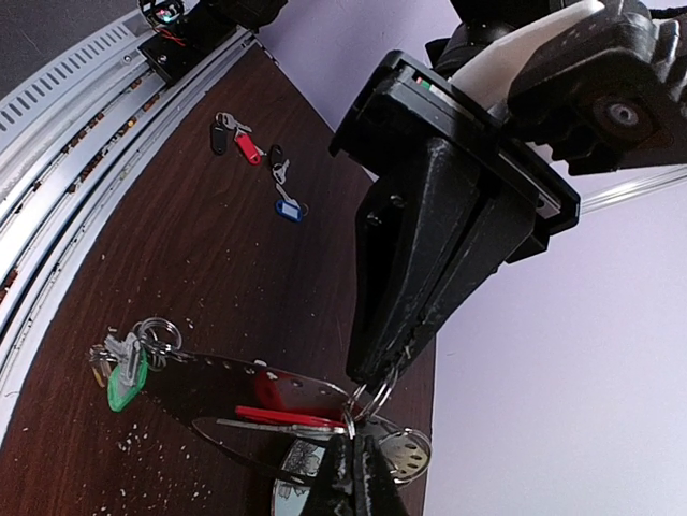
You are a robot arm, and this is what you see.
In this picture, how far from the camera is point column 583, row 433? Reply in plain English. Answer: The photo places point column 583, row 433 at a depth of 51.7 centimetres.
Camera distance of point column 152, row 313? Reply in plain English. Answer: From the lens, point column 152, row 313 is about 30.3 centimetres away.
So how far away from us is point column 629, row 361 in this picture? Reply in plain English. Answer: From the lens, point column 629, row 361 is about 53.5 centimetres away.
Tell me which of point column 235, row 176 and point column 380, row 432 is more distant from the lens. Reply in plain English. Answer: Of point column 235, row 176 and point column 380, row 432, the more distant from the viewpoint is point column 235, row 176.
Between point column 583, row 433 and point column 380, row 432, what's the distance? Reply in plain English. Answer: The 3D distance between point column 583, row 433 and point column 380, row 432 comes to 64.8 centimetres.
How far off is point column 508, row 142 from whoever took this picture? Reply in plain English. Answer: Point column 508, row 142 appears at a camera distance of 12.1 centimetres.
